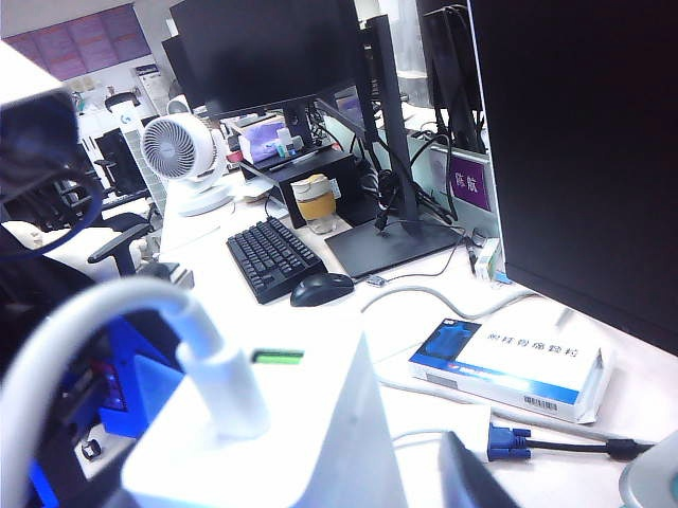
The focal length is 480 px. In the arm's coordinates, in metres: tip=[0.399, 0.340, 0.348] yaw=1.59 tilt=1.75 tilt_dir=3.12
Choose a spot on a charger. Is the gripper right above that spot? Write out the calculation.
Charger: pixel (285, 443)
Where the gripper would land: (300, 439)
Gap right in the image ≈ 0.002 m
Gap up in the image ≈ -0.014 m
Image right, in the arm's axes = (cos(yaw), sin(yaw)) = (cos(1.59), sin(1.59)) = (-0.019, 1.000)
Image up, in the arm's axes = (-sin(yaw), cos(yaw)) = (-1.000, -0.019)
Move = gap right × image right + gap up × image up = 0.002 × (-0.019, 1.000) + (-0.014) × (-1.000, -0.019) = (0.014, 0.002) m
New position = tip + move = (0.399, 0.340) + (0.014, 0.002) = (0.413, 0.342) m
Length of the move = √(0.014² + 0.002²) = 0.014 m
Lined up (within 0.02 m)? 0.014 < 0.02, so yes
